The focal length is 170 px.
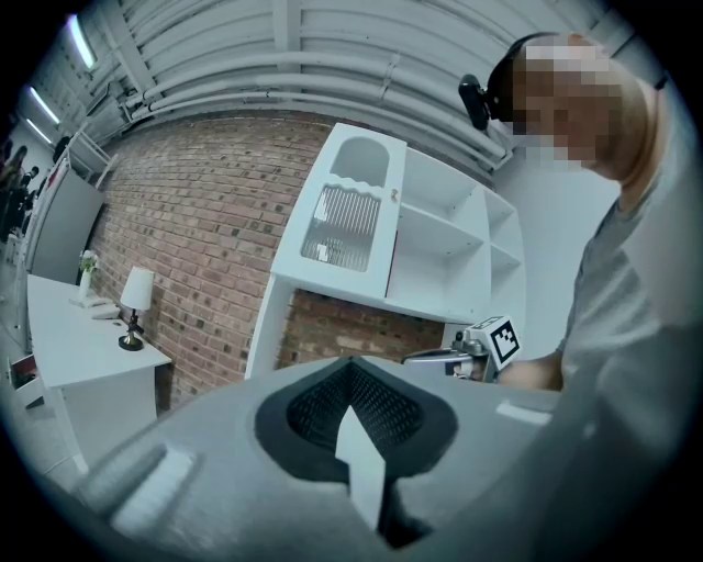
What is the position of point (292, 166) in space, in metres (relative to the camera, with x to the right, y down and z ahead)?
(-0.337, -0.650, 0.820)

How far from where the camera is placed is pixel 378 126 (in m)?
0.995

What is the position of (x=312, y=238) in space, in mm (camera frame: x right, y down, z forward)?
(-105, -108, 437)

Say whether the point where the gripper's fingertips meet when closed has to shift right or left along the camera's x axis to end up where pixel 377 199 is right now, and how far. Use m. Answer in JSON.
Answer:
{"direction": "right", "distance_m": 0.073}

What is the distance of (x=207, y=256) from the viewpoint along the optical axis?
0.664m

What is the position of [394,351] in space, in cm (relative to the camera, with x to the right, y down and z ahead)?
(20.5, 34.5, 72.3)

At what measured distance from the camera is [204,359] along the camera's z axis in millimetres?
581

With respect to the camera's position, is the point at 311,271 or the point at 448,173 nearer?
the point at 311,271

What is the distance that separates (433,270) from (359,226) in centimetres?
47.6

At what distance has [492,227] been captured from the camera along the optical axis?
78.8 cm

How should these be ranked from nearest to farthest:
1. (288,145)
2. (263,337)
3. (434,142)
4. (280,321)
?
(263,337) < (280,321) < (288,145) < (434,142)

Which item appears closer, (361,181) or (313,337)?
(361,181)

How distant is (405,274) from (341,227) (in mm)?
399

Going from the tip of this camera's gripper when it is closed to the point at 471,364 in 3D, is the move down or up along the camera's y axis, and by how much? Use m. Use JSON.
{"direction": "down", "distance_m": 0.070}

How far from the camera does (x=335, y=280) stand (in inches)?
16.31

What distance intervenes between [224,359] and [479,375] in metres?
0.897

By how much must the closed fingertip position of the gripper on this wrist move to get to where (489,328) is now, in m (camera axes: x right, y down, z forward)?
(0.198, 0.022, 0.089)

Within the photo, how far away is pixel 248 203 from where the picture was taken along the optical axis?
2.436 ft

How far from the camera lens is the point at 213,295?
641mm

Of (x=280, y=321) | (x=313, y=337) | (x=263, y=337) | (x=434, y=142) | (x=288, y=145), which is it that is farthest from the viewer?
(x=434, y=142)

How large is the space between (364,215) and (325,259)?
175 mm

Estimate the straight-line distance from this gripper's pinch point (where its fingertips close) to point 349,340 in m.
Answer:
0.635

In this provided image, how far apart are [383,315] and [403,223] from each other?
16.27 inches

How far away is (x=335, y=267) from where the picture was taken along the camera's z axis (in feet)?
1.379

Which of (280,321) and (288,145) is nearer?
(280,321)

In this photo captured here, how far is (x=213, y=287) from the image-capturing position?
2.123 feet

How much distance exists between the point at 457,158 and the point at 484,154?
0.232 m
